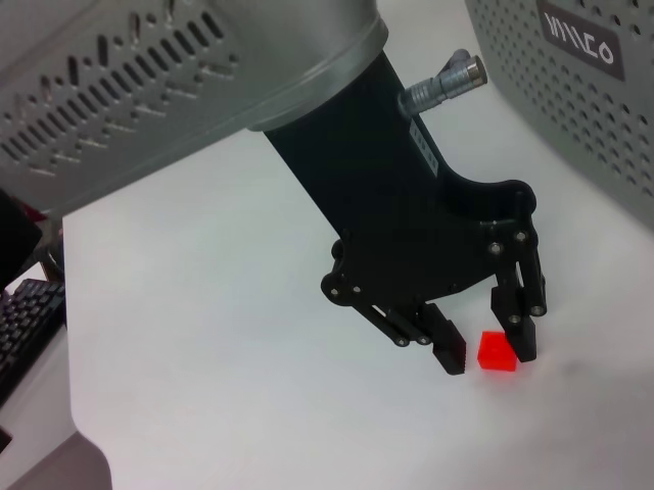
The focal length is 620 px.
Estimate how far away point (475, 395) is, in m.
0.285
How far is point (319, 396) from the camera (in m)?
0.321
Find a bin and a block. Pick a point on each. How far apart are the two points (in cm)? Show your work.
Bin: pixel (571, 82), depth ~ 27.8 cm
Block: pixel (497, 353), depth ~ 28.5 cm
Offset across the image ~ 12.6 cm
Depth offset = 28.5 - 27.8 = 0.7 cm
Distance = sqrt(offset across the image**2 + depth offset**2) = sqrt(12.6**2 + 0.7**2) = 12.6 cm
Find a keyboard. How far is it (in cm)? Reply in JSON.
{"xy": [26, 317], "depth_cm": 80.0}
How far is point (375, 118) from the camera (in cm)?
16.7
